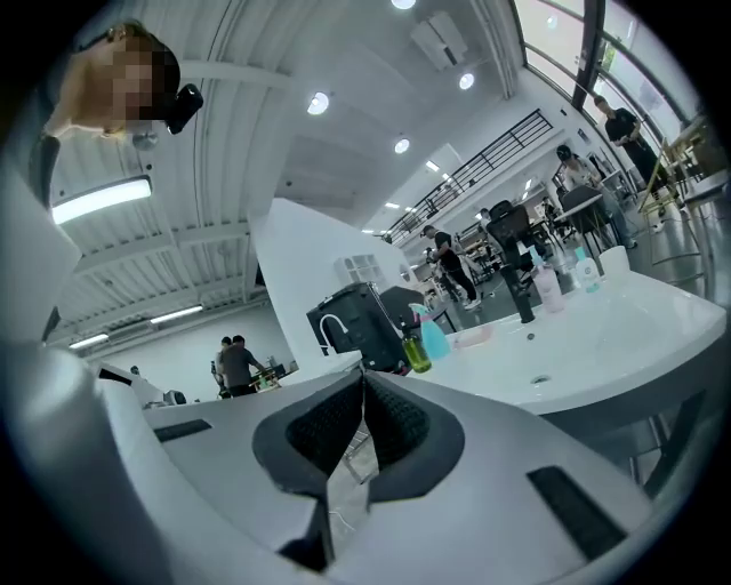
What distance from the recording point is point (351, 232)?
4.010 metres

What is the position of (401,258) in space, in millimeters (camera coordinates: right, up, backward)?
(1019, 854, -4931)

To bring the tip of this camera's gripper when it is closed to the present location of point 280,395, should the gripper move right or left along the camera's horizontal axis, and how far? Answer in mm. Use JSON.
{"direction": "left", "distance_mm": 37}

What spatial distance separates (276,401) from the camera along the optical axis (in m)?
0.070

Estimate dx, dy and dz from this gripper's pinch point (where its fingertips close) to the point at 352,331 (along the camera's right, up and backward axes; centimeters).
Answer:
(-13.1, -37.4, -153.8)

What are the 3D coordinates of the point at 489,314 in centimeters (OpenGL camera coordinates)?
(156.3, -34.1, -191.3)

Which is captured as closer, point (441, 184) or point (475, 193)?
point (475, 193)

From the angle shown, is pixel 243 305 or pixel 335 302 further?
pixel 243 305

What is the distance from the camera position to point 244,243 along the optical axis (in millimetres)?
2255

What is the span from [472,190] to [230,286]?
7.023 metres

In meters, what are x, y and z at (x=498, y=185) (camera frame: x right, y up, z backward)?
(3.991, 3.098, -4.004)

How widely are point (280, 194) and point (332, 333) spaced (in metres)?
5.720

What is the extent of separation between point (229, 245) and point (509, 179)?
7121mm

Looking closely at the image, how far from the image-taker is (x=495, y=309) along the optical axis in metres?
1.946

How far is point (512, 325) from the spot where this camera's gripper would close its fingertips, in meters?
0.560

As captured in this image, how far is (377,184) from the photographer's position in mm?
6578

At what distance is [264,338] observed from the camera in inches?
159.78

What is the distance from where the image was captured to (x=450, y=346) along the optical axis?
54.2 cm

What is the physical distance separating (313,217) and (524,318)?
3.802 meters

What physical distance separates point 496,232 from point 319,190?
6080 mm

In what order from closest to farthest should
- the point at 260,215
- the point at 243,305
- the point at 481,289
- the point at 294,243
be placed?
the point at 260,215, the point at 294,243, the point at 481,289, the point at 243,305

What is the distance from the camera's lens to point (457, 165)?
554.3cm

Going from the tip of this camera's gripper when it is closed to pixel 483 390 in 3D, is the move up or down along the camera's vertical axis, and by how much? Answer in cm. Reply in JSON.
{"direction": "down", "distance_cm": 13.8}

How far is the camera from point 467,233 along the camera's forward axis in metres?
5.613

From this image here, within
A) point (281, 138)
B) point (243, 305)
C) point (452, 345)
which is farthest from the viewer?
point (243, 305)

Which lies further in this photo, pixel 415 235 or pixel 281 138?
pixel 415 235

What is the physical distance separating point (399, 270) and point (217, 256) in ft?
13.175
